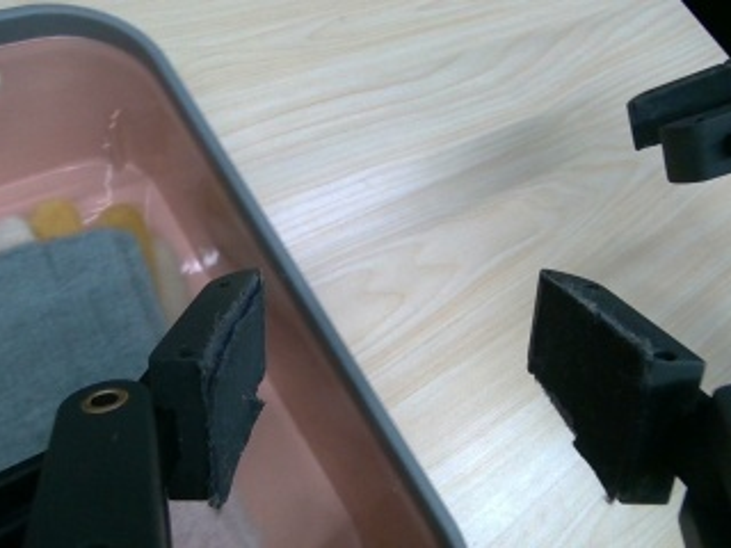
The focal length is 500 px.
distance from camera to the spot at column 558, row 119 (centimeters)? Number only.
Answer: 38.0
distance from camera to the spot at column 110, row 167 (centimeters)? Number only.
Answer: 25.4
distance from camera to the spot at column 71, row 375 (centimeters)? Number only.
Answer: 15.8
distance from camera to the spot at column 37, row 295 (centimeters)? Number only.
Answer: 17.5
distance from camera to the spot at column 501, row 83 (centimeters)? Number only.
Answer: 37.5
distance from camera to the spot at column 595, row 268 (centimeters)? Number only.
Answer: 33.6
